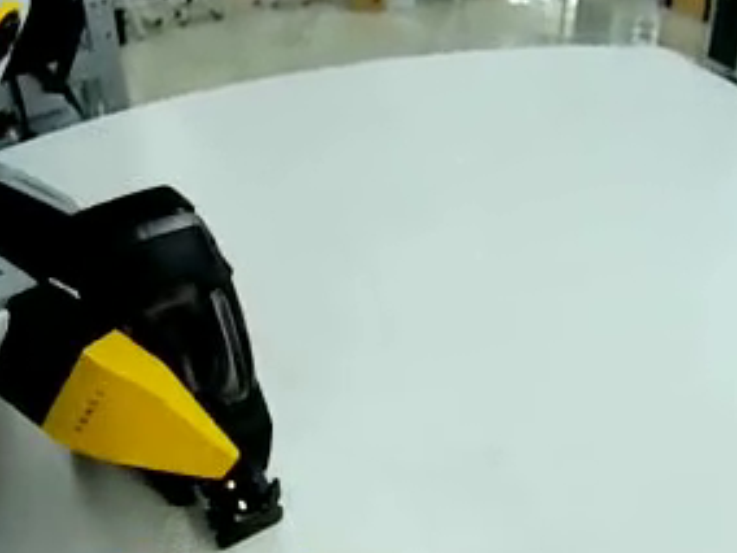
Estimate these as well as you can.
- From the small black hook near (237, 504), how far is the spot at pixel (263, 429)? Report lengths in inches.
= 1.0
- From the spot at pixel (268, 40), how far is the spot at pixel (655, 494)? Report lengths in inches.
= 140.1
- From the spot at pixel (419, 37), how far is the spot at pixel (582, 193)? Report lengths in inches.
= 133.1
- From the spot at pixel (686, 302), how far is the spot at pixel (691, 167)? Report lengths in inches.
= 8.8
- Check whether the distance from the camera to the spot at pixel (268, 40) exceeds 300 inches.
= no
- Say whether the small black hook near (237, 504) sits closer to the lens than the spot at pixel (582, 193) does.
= yes
